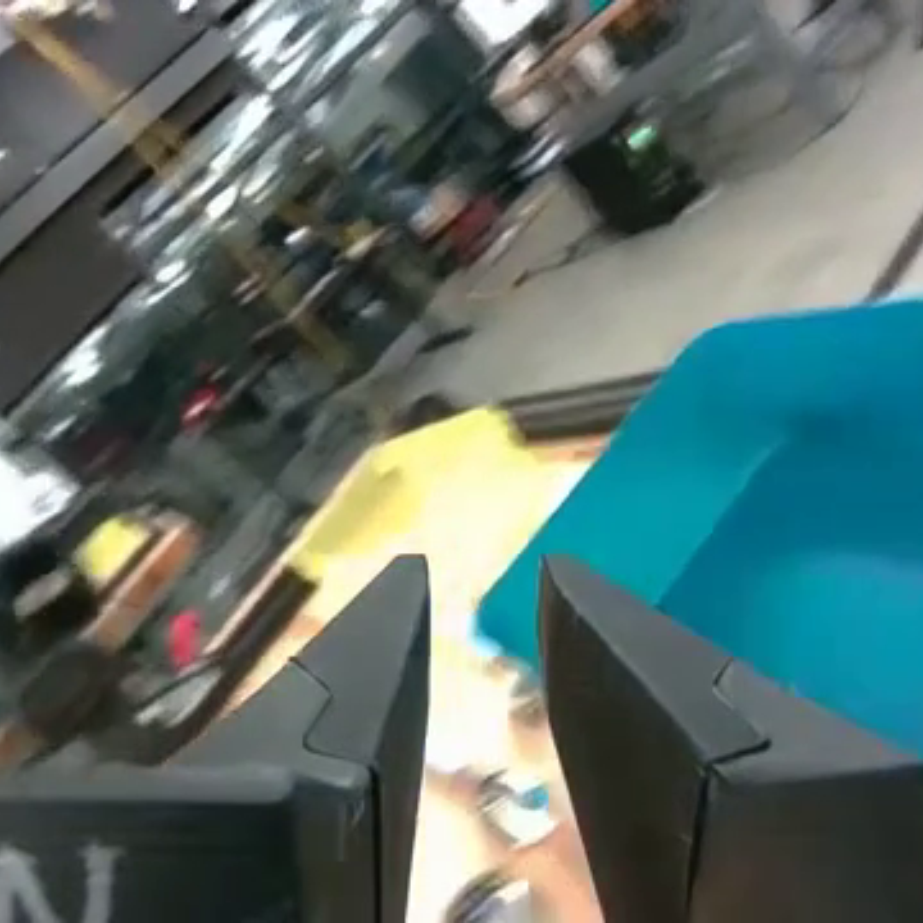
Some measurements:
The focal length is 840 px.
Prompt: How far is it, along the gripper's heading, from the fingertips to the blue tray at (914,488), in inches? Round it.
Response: approximately 7 inches

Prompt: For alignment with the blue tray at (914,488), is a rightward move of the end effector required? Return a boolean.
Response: true

